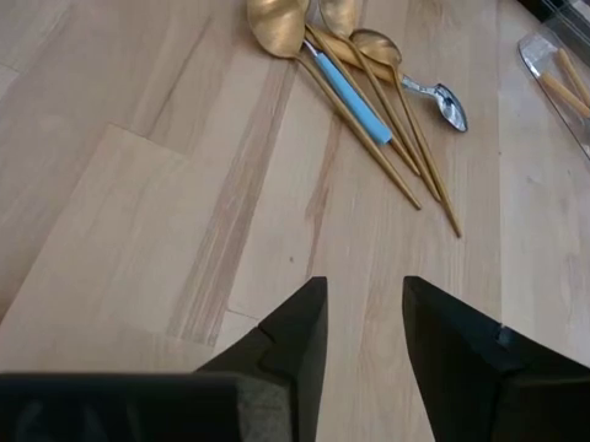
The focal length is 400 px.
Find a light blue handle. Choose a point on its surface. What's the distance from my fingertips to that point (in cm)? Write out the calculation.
Where the fingertips would meet: at (366, 290), depth ≈ 10.9 cm
Light blue handle: at (379, 133), depth ≈ 31.4 cm
Ahead = object depth - fingertip depth = 31.4 - 10.9 = 20.5 cm
Right of the fingertips ≈ 3.0 cm
Down from the fingertips ≈ -9.0 cm
Straight-line distance = √(ahead² + right² + down²) = √(20.5² + 3.0² + (-9.0)²) = 22.6 cm
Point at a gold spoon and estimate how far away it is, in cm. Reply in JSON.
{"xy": [374, 43], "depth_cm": 34.3}
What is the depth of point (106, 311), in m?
0.19
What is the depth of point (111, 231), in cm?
20.1
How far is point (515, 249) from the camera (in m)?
0.38
